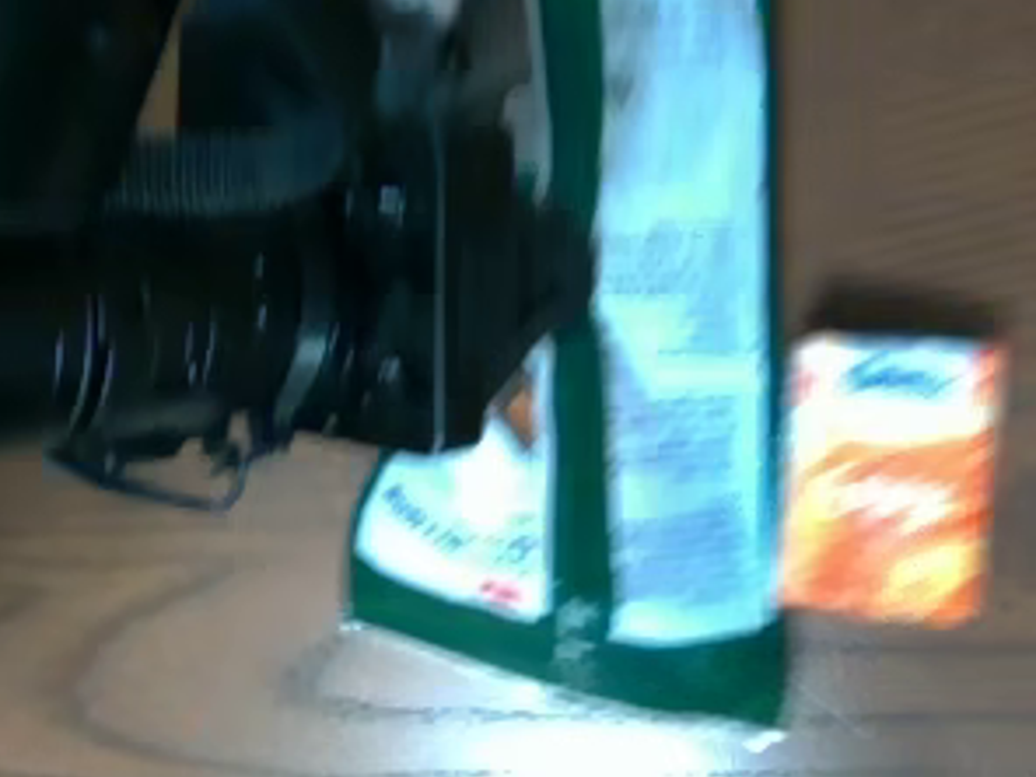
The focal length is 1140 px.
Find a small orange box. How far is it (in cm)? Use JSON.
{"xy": [897, 393], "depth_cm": 29.8}
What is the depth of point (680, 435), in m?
0.319
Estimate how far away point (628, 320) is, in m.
0.317
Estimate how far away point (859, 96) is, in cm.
32.1
